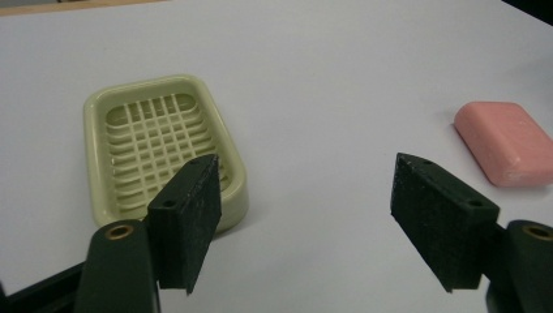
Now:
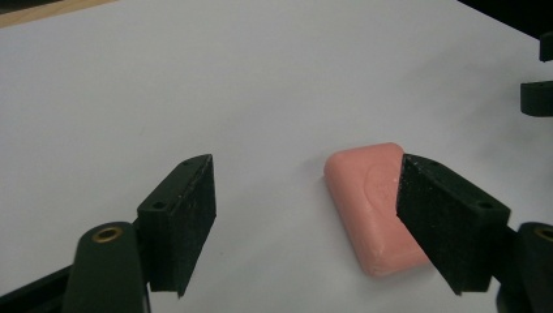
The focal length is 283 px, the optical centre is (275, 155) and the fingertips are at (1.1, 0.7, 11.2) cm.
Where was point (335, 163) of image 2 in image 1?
[472, 108]
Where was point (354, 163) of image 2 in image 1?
[487, 110]
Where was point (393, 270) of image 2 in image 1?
[524, 175]
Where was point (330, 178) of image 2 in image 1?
[466, 118]
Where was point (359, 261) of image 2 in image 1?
[486, 175]
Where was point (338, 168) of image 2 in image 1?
[475, 111]
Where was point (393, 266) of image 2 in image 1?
[525, 171]
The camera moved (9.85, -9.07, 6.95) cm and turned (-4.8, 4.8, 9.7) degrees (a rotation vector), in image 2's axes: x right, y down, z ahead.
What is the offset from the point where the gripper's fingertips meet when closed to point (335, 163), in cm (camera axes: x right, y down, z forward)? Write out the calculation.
Match in image 1: (472, 108)
Lens distortion: small
With the camera's turn undone = (472, 108) rotated by (4.8, -4.8, -9.7) degrees = (430, 57)
Shift in y = 57 − 163 = -106 px
Pixels from centre = 57 − 155 = -98 px
Depth = (focal length × move down − pixels from centre × move ahead) ÷ shift = (283 × (-9.07) − (-98) × 6.95) ÷ (-106) = (-2566.81 − (-681.1)) ÷ (-106) = -1885.71 ÷ (-106) = 17.8 cm
Right of the camera = (x − centre x) × depth ÷ focal length = (335 − 275) × 17.8 ÷ 283 = 3.8 cm
Down from the camera = (y − centre y) × depth ÷ focal length = (163 − 155) × 17.8 ÷ 283 = 0.5 cm
Offset = (right, down, depth) − fingertips = (3.8, 0.5, 17.8) − (1.1, 0.7, 11.2) = (2.7, -0.2, 6.6) cm
If I closed now, would that point be between the fingertips? no
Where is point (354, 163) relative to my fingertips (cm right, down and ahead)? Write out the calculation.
Match in image 1: (487, 110)
Lens distortion: small
With the camera's turn undone = (487, 110) rotated by (4.8, -4.8, -9.7) degrees = (444, 56)
Shift in y = 56 − 163 = -107 px
Pixels from centre = 56 − 155 = -99 px
Depth = (focal length × move down − pixels from centre × move ahead) ÷ shift = (283 × (-9.07) − (-99) × 6.95) ÷ (-107) = (-2566.81 − (-688.05)) ÷ (-107) = -1878.76 ÷ (-107) = 17.6 cm
Right of the camera = (x − centre x) × depth ÷ focal length = (354 − 275) × 17.6 ÷ 283 = 4.9 cm
Down from the camera = (y − centre y) × depth ÷ focal length = (163 − 155) × 17.6 ÷ 283 = 0.5 cm
Offset = (right, down, depth) − fingertips = (4.9, 0.5, 17.6) − (1.1, 0.7, 11.2) = (3.8, -0.2, 6.4) cm
If I closed now, would that point be between the fingertips? no
